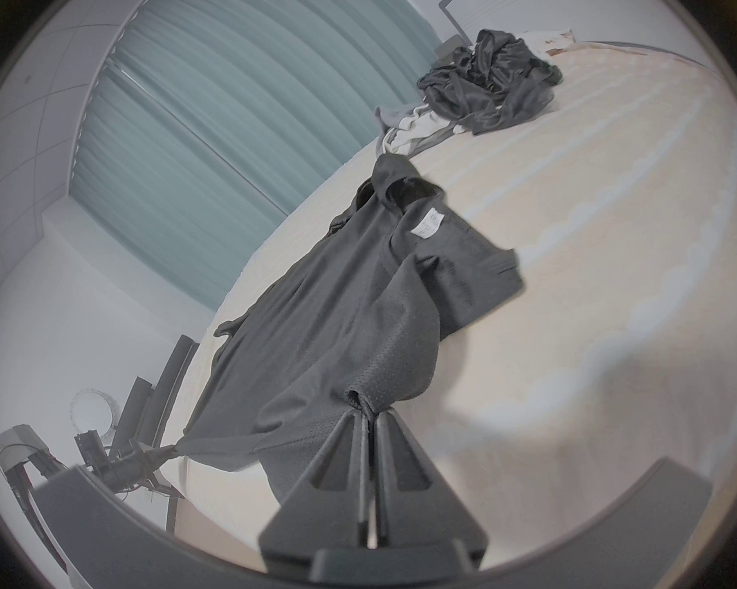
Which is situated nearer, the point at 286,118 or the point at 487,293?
the point at 487,293

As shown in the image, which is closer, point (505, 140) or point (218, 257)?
point (505, 140)

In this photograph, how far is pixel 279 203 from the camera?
1541 mm

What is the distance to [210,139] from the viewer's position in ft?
3.639

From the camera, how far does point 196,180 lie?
1288 mm

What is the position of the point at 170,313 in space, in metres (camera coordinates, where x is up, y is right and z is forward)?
(-0.194, -2.203, 1.803)

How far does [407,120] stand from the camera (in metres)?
0.328

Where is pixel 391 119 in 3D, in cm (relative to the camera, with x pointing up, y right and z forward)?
(35.4, 4.8, 35.5)

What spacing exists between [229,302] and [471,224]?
3.454 ft

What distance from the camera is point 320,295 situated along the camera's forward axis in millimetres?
238

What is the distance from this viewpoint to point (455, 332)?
11.9 cm

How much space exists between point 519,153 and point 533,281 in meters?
0.171

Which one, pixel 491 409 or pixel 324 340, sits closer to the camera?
pixel 491 409

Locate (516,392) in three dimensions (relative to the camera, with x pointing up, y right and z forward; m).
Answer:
(-0.045, 0.068, 0.080)

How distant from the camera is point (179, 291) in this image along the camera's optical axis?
6.497ft

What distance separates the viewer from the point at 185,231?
155.6 cm

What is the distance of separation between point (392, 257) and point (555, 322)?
0.408ft

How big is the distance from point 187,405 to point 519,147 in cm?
93.7

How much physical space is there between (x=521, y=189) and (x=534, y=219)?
0.145 ft

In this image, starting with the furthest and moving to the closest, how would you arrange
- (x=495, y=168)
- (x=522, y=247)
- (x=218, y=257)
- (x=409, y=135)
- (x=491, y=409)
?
1. (x=218, y=257)
2. (x=409, y=135)
3. (x=495, y=168)
4. (x=522, y=247)
5. (x=491, y=409)

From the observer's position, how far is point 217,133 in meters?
1.094

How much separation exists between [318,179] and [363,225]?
1454 mm

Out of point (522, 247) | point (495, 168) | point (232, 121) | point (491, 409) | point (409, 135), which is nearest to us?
point (491, 409)
